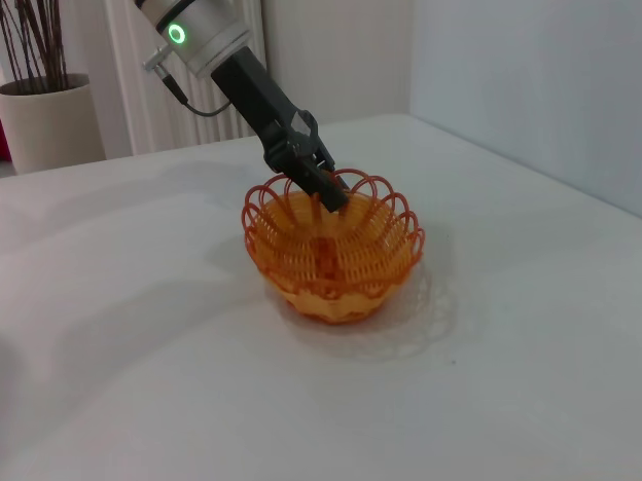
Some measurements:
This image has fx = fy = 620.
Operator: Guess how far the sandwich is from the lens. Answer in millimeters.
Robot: Can't see any sandwich
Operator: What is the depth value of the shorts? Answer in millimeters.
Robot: Not in the image
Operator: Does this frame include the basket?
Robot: Yes
